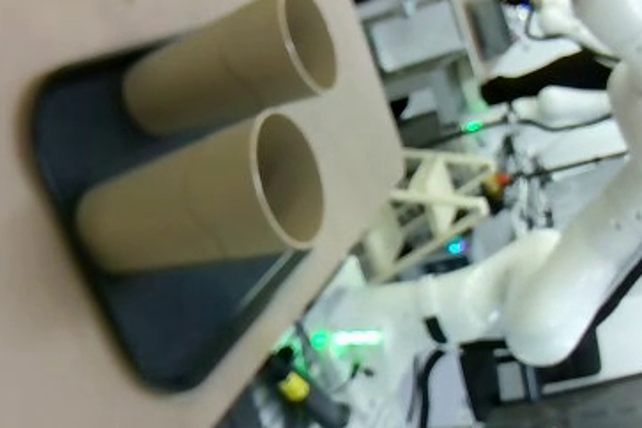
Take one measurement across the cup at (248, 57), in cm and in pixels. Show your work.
Real span ≈ 16.8 cm
Edges: (124, 97), (328, 32)
Apparent span = √((328 − 124)² + (97 − 32)²) = 214 px
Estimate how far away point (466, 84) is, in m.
2.338
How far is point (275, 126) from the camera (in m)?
0.401
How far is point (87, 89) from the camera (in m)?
0.462
